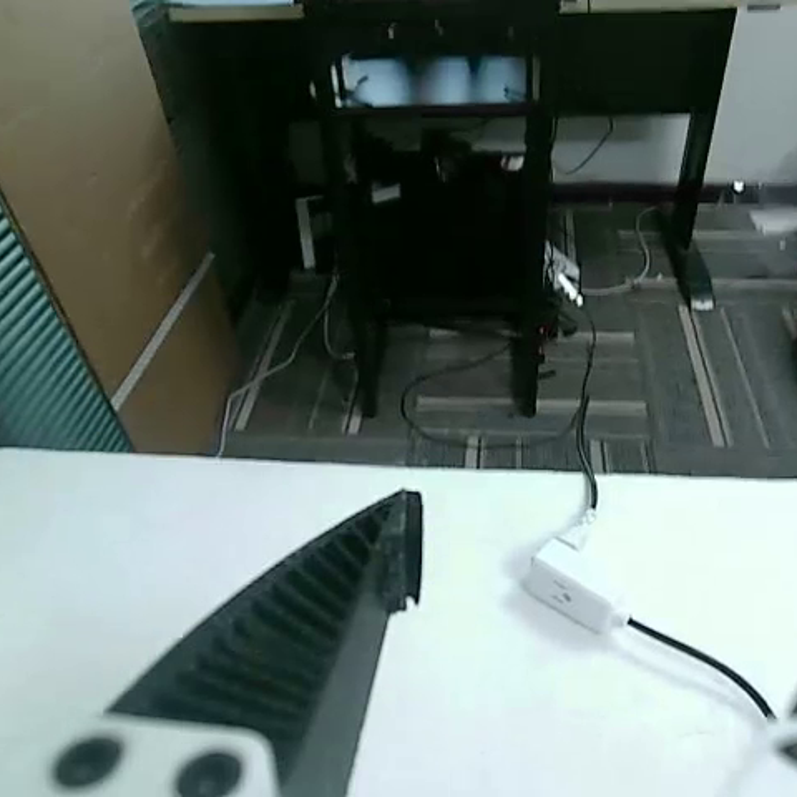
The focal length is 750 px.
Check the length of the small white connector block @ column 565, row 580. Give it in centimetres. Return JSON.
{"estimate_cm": 5.2}
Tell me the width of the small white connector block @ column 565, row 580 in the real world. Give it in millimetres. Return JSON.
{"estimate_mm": 33}
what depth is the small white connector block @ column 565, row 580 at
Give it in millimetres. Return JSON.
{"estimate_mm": 380}
